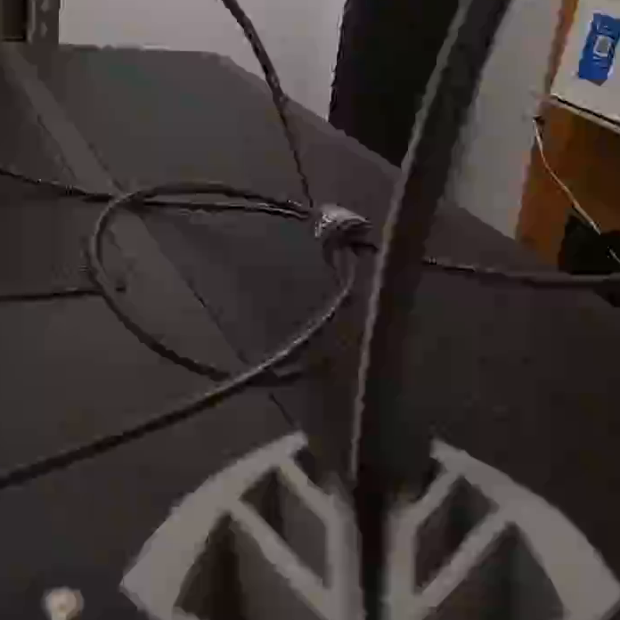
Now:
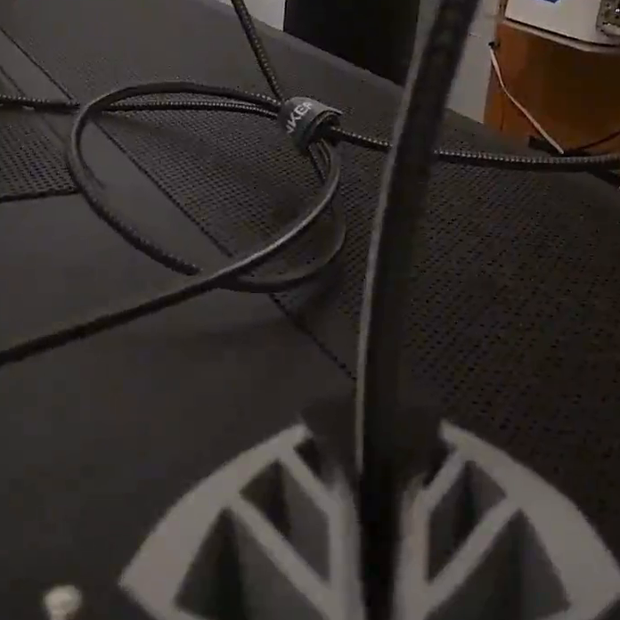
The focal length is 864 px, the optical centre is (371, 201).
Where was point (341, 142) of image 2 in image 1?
[362, 250]
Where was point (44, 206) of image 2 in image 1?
[88, 304]
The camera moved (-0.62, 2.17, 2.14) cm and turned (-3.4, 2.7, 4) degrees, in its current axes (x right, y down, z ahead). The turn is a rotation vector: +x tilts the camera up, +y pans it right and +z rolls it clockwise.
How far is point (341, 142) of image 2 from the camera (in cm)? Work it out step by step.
In image 1: (362, 250)
Lens distortion: small
Corrected for the turn = (362, 250) rotated by (3.4, -2.7, -4) degrees = (323, 201)
Parallax in y = 201 - 142 = 59 px
Pixels from centre = 201 - 201 = 0 px
Depth = (focal length × move down - pixels from centre × move ahead) / parallax = (864 × 2.17 - 0 × 2.14) / 59 = (1874.88 - 0) / 59 = 1874.88 / 59 = 31.8 cm
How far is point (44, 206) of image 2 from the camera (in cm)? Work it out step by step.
In image 1: (88, 304)
Lens distortion: small
Corrected for the turn = (88, 304) rotated by (3.4, -2.7, -4) degrees = (50, 275)
Parallax in y = 275 - 206 = 69 px
Pixels from centre = 275 - 201 = 74 px
Depth = (focal length × move down - pixels from centre × move ahead) / parallax = (864 × 2.17 - 74 × 2.14) / 69 = (1874.88 - 158.36) / 69 = 1716.52 / 69 = 24.9 cm
